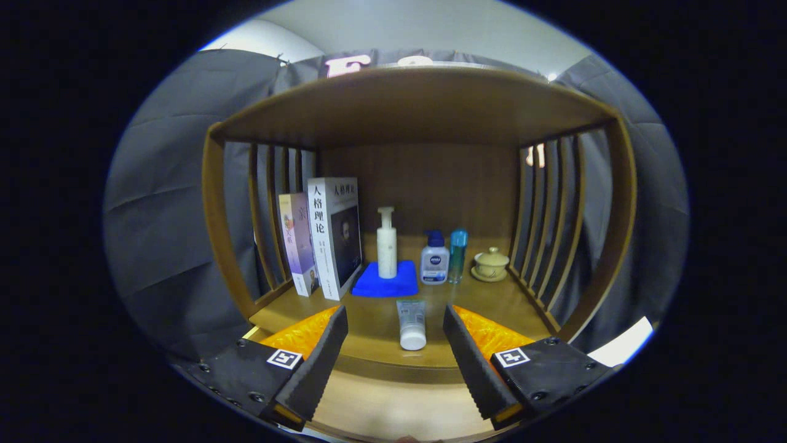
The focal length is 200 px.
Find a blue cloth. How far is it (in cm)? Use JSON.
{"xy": [372, 287], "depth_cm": 39.2}
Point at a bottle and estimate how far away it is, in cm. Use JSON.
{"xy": [435, 254], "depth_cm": 40.5}
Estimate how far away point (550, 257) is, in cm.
27.2
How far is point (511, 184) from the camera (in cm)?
43.4
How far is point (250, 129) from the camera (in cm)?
21.3
